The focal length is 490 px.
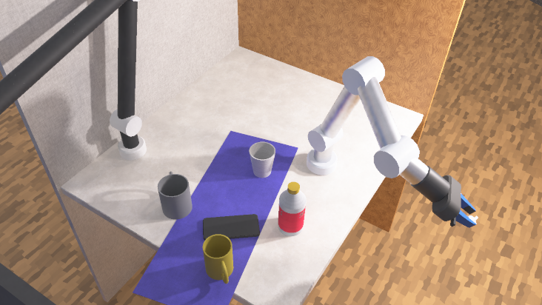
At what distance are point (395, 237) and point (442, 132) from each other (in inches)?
29.72

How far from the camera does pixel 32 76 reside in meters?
1.01

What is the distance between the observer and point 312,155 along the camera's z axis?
1431 millimetres

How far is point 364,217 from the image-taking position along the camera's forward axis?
210.6 centimetres

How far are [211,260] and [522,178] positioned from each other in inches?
70.83

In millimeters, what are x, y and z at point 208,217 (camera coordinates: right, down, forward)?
(-168, 174, 1303)

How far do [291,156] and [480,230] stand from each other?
3.583ft

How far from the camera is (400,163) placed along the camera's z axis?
3.361 feet

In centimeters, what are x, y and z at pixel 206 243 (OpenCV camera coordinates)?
(-15.3, 21.4, 114.3)

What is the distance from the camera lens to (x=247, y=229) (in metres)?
1.27

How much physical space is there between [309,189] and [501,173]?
1378 mm

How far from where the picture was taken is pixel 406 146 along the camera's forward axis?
104.4 cm

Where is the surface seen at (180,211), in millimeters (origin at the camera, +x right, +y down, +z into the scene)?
(-239, 155, 1276)

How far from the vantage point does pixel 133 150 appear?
143.0 centimetres

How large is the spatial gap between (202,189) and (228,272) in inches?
11.51

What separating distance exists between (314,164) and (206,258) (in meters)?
0.45

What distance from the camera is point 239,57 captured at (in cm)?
185.0

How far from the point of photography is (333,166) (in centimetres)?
141.2
